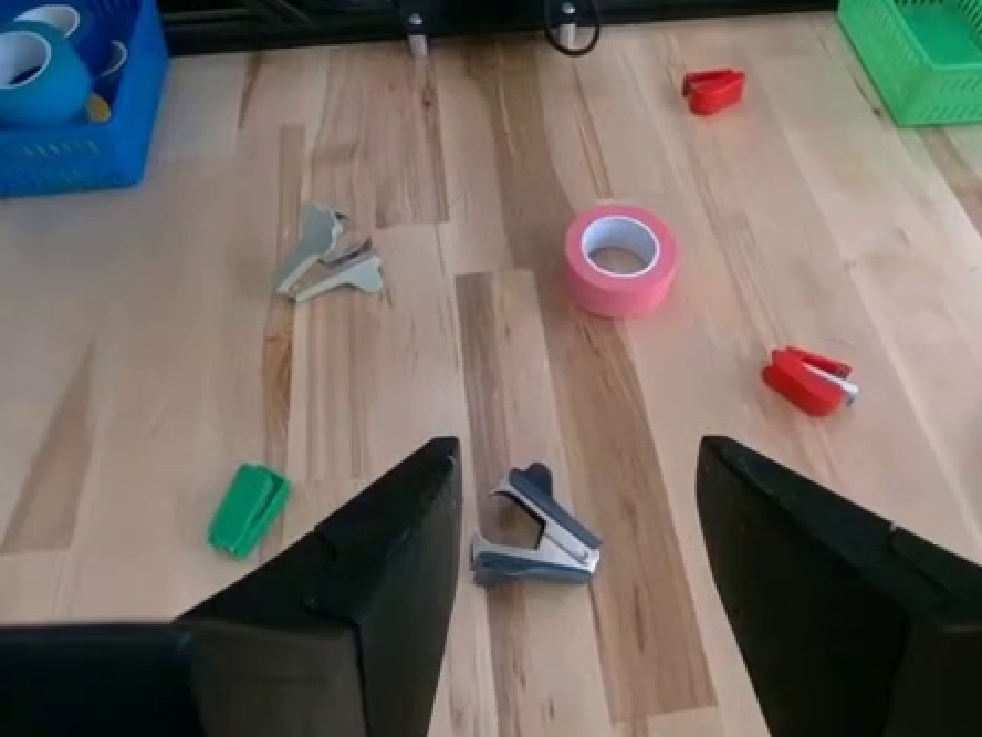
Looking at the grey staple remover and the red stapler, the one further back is the red stapler.
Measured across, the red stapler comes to 0.030 m.
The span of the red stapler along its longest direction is 0.047 m.
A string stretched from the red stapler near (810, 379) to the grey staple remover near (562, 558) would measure 0.153 m.
